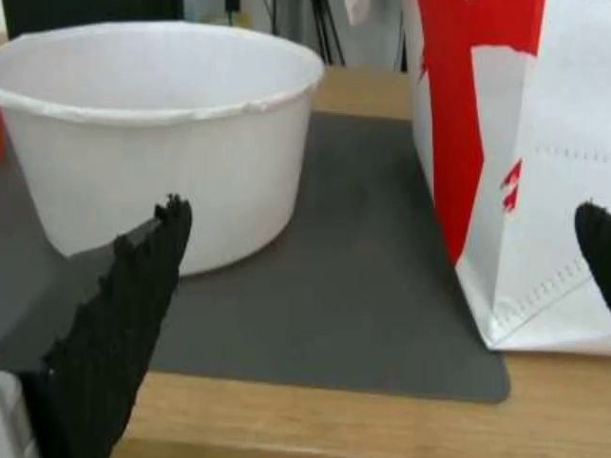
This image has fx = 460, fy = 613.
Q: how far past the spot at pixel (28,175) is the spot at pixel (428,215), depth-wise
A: 97 mm farther.
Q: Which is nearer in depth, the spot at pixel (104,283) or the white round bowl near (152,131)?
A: The spot at pixel (104,283) is nearer.
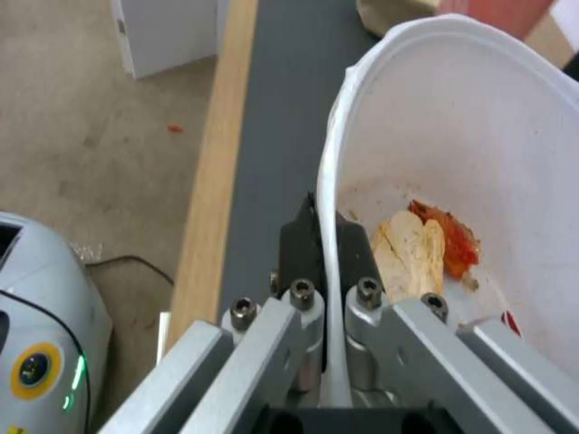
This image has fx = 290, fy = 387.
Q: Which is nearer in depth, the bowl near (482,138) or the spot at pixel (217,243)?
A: The bowl near (482,138) is nearer.
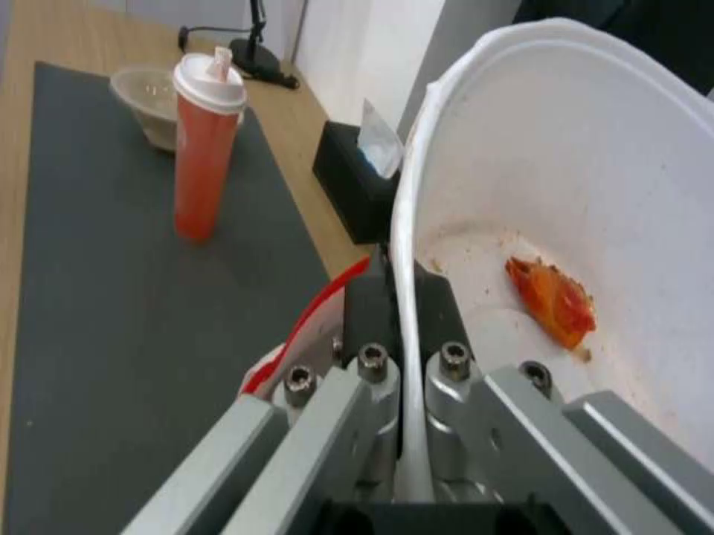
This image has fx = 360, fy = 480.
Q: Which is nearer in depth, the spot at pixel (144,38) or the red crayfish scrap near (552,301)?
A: The red crayfish scrap near (552,301) is nearer.
